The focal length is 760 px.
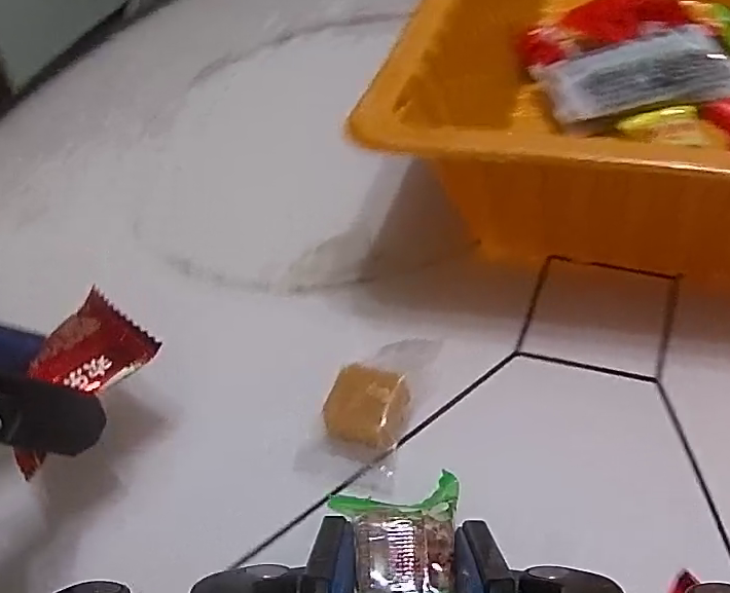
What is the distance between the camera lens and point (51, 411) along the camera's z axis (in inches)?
7.21

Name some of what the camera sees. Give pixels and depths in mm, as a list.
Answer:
- red packet (93,351): 210 mm
- orange tray (694,251): 229 mm
- green-wrapped candy (402,557): 133 mm

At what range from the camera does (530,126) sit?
1.025 feet

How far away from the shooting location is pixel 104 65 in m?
0.445

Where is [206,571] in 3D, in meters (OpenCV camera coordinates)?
(-0.045, 0.076, 0.201)

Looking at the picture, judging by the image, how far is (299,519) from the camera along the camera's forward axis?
20.8 cm

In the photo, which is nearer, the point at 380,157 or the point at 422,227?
the point at 422,227

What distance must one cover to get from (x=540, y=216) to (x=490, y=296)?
0.108 ft

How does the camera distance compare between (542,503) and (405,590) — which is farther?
(542,503)

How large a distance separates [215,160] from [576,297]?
6.96 inches

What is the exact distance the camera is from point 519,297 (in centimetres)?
25.1

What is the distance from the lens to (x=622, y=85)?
28.9 centimetres

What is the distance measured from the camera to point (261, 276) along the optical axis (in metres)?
0.281

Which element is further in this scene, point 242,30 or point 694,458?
point 242,30

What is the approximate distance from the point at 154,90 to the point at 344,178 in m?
0.156

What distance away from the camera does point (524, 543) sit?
0.627 feet

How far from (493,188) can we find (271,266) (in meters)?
0.092

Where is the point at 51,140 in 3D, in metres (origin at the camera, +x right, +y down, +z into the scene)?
(-0.171, -0.087, 0.390)
